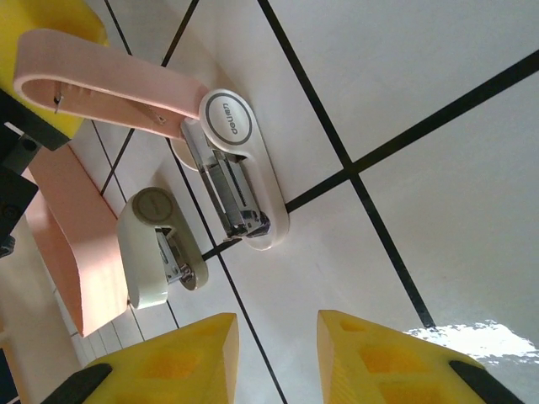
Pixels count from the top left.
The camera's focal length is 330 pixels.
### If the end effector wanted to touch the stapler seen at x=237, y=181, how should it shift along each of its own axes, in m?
Left by 0.015 meters, up by 0.022 meters, forward by 0.054 meters.

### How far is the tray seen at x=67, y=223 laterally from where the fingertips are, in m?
Left by 0.163 meters.

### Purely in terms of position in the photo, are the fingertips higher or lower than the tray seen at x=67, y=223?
Lower.

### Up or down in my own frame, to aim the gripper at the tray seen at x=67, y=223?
Down.

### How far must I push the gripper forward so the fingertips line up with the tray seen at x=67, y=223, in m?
~0.161 meters.

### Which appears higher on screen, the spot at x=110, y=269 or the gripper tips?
The spot at x=110, y=269.

